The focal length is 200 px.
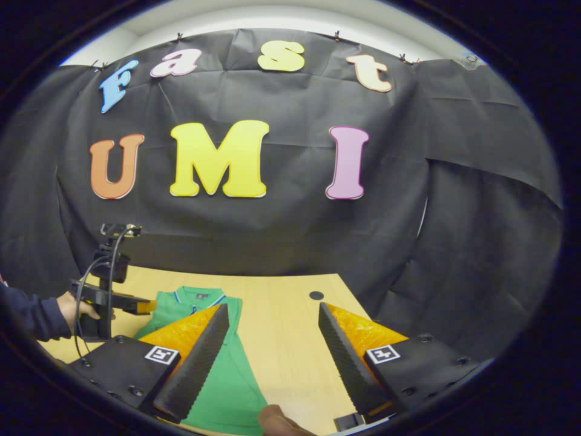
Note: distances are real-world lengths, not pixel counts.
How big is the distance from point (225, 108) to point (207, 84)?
0.527 feet

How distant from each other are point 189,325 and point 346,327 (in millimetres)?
102

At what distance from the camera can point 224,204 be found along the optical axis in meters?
0.65

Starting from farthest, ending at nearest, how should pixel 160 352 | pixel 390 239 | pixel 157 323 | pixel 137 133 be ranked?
pixel 390 239
pixel 137 133
pixel 157 323
pixel 160 352

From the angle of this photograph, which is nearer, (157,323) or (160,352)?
(160,352)

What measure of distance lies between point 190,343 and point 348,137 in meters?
0.77

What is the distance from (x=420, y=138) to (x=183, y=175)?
3.416 ft

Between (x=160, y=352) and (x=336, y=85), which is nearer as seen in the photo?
(x=160, y=352)

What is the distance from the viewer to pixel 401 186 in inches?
29.28

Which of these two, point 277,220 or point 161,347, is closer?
point 161,347

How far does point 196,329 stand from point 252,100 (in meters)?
0.74

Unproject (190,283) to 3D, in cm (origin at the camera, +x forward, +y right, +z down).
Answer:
(61.6, -36.6, 27.7)

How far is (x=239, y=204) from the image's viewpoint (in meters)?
0.66

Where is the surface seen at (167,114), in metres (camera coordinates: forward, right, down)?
(0.517, -0.438, -0.442)

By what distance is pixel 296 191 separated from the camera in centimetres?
67.7

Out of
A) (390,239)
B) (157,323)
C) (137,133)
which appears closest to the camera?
(157,323)

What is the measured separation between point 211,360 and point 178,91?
0.86 meters

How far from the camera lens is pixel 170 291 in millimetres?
542

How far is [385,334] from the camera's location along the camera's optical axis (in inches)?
3.43

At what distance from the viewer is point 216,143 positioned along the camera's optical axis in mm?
592

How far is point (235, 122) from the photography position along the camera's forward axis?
0.58m

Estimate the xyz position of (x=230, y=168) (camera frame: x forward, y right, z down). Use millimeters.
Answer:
(621, -199, -194)

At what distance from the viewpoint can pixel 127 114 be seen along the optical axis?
459 mm
